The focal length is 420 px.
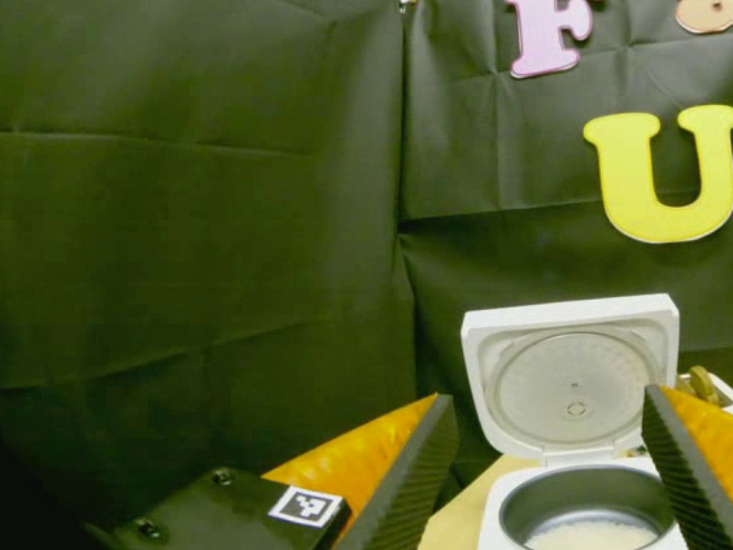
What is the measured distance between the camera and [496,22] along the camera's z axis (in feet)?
3.09

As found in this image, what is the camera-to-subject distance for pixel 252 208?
33.10 inches

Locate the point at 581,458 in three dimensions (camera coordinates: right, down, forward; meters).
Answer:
(0.276, 0.322, 0.499)

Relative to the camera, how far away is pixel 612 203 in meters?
0.78

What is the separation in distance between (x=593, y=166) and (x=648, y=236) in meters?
0.23

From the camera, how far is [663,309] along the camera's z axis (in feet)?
1.21

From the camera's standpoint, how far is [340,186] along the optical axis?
39.92 inches

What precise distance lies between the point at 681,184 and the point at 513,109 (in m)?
0.48

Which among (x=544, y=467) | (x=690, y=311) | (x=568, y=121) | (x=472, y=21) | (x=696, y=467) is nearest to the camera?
(x=696, y=467)

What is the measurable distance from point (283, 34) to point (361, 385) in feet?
3.18

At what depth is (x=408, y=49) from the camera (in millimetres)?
1145

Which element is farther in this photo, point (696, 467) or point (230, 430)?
point (230, 430)

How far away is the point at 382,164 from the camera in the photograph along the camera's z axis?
3.656 ft

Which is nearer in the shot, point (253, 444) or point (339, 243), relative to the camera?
point (253, 444)

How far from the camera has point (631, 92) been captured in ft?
2.34

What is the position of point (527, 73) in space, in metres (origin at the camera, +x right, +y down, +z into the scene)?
(0.381, -0.594, 0.892)

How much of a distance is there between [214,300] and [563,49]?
3.438 feet
